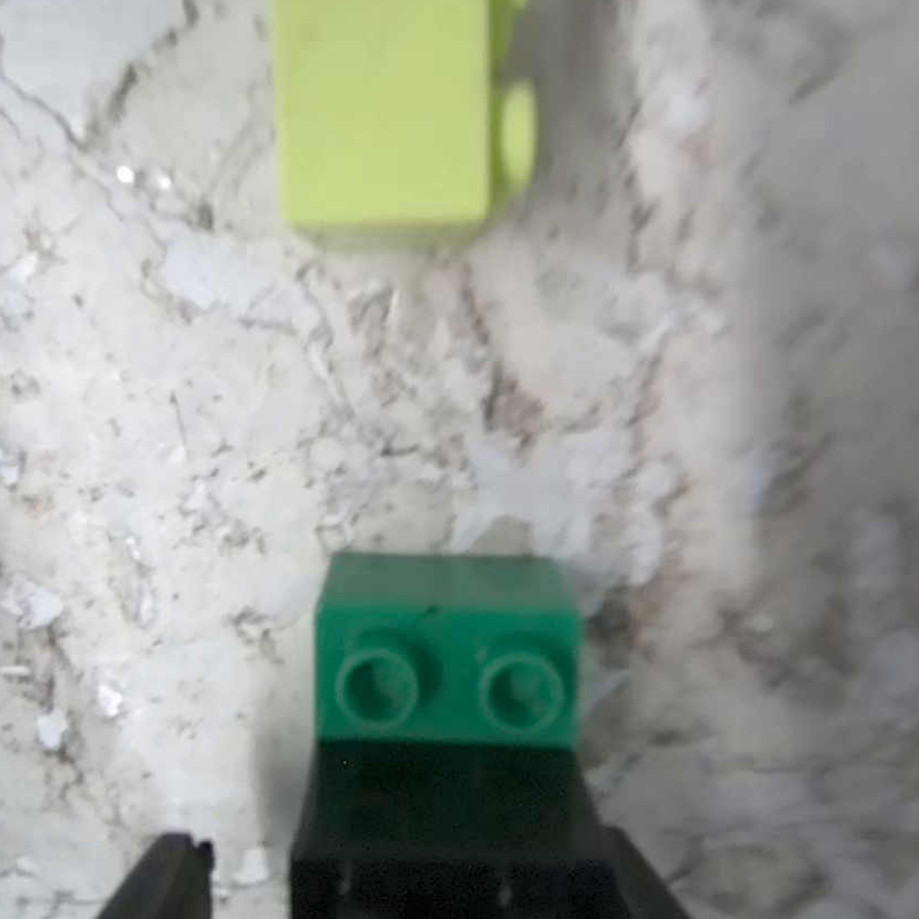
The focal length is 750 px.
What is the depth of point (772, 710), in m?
0.107
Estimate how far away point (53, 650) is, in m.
0.111
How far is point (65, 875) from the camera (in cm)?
11.7
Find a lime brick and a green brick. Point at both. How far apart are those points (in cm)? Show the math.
Lime brick: pixel (382, 10), depth ≈ 6.6 cm
Green brick: pixel (450, 670), depth ≈ 9.0 cm
Difference across the image ≈ 6.1 cm
Depth difference = 9.0 - 6.6 = 2.4 cm
Distance = sqrt(difference across the image^2 + depth difference^2) = sqrt(6.1^2 + 2.4^2) = 6.6 cm
